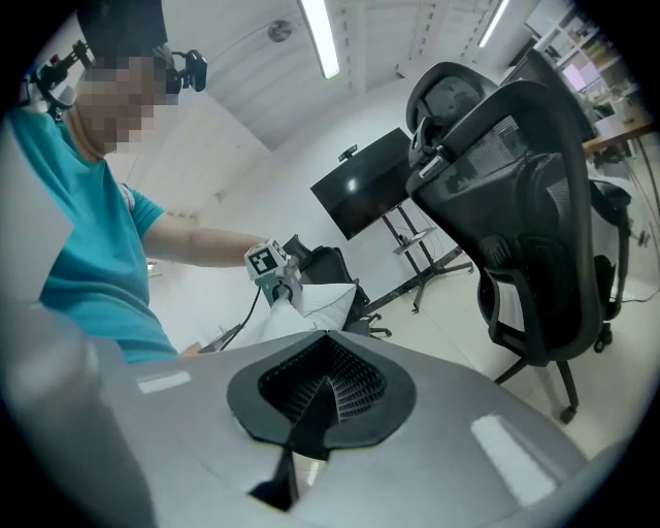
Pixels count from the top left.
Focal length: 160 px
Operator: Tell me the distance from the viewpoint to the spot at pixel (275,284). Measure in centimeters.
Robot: 34.5 cm.
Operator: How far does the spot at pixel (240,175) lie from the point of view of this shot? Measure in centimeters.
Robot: 208.6 cm.
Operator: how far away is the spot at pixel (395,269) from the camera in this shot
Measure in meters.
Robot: 1.874 m.
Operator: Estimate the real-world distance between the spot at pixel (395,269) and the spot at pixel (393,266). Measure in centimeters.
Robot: 4.9 cm.
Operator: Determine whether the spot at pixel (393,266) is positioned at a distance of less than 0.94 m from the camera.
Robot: No.
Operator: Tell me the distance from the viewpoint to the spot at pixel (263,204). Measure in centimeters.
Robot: 208.0 cm.
